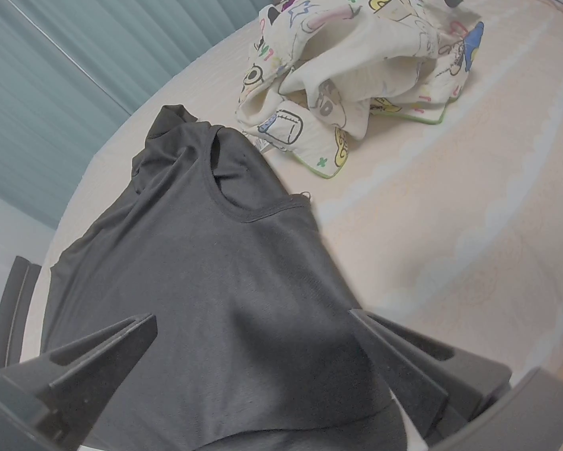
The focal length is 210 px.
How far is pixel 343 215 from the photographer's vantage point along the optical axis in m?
0.141

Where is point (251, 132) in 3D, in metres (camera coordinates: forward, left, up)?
(0.141, 0.020, 0.068)

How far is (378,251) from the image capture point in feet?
0.393

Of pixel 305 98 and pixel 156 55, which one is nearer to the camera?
pixel 305 98

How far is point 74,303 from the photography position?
0.717 feet

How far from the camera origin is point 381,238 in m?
0.123

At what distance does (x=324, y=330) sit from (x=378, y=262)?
0.049 metres

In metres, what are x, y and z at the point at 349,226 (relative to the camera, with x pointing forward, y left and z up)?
(0.136, -0.045, -0.001)

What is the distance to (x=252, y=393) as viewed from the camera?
9.7cm

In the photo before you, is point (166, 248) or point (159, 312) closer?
point (159, 312)

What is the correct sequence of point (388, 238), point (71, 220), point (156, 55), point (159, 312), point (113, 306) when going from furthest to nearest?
point (156, 55), point (71, 220), point (113, 306), point (159, 312), point (388, 238)

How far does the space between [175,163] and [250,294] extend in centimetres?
20.3

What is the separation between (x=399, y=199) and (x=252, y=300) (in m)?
0.116

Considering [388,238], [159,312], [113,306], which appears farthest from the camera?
[113,306]

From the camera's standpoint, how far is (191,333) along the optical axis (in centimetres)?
12.9

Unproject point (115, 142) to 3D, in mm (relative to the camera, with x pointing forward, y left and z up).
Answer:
(728, 773, 393)

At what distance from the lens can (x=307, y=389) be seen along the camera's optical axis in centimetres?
9.0

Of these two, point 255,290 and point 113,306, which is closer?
point 255,290

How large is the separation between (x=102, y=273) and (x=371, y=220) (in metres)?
0.320

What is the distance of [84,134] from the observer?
1053 mm

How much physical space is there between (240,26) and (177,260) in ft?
5.359

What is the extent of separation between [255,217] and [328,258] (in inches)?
2.46

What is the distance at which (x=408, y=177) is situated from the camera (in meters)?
0.133
